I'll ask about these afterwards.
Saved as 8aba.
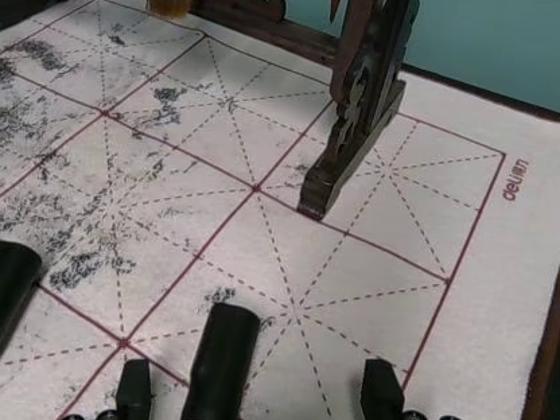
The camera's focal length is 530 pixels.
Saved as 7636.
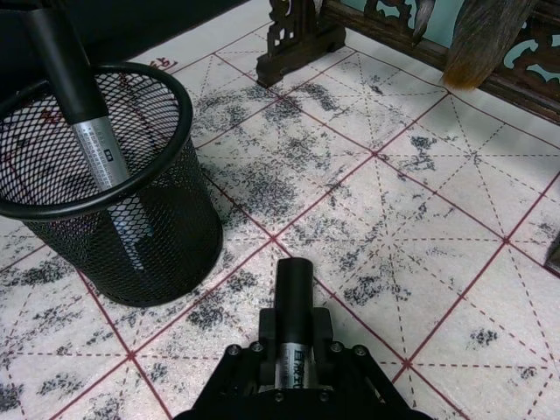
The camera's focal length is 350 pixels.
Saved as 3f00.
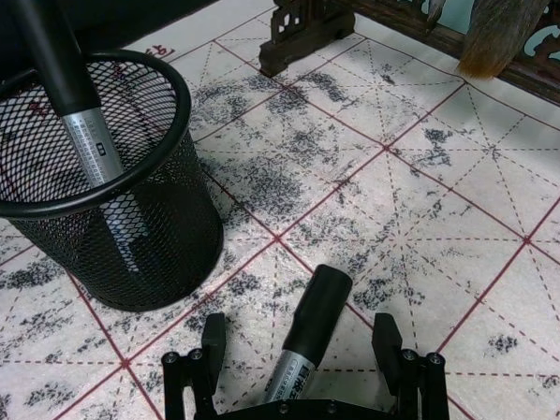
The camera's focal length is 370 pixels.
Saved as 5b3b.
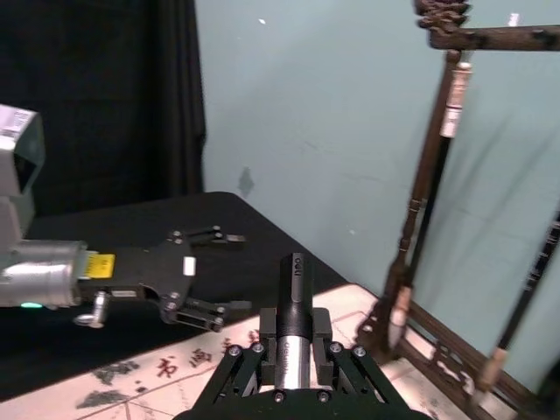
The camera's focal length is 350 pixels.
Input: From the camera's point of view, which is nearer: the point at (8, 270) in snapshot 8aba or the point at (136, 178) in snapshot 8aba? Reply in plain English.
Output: The point at (8, 270) in snapshot 8aba is closest.
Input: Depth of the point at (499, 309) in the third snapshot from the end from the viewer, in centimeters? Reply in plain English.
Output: It's roughly 18.1 cm from the lens.
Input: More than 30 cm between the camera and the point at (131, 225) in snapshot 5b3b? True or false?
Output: true
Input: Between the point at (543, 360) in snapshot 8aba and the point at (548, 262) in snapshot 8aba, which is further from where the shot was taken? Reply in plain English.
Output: My answer is the point at (548, 262) in snapshot 8aba.
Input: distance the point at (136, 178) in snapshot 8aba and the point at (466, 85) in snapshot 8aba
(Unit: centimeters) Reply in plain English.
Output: Just about 20.9 cm.
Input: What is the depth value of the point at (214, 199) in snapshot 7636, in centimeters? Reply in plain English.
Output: I'd estimate 23.1 cm.
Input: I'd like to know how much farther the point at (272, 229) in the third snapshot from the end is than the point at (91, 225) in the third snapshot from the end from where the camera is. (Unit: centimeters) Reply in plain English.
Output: 8.9 cm behind.
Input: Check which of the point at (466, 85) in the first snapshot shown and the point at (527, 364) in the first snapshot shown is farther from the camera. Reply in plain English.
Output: The farther one is the point at (466, 85) in the first snapshot shown.
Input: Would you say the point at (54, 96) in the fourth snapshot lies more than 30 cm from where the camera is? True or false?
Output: true
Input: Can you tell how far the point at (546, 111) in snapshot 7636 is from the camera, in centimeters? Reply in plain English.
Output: About 18.8 cm from the camera.
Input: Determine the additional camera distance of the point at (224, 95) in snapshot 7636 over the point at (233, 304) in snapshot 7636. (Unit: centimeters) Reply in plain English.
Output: 10.5 cm, approximately.
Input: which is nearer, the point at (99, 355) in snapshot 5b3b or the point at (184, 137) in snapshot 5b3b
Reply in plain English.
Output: The point at (99, 355) in snapshot 5b3b.
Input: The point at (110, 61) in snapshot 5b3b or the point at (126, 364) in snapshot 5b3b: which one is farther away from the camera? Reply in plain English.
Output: That's the point at (110, 61) in snapshot 5b3b.
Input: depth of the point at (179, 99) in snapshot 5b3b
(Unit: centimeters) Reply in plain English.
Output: Close to 81.0 cm.
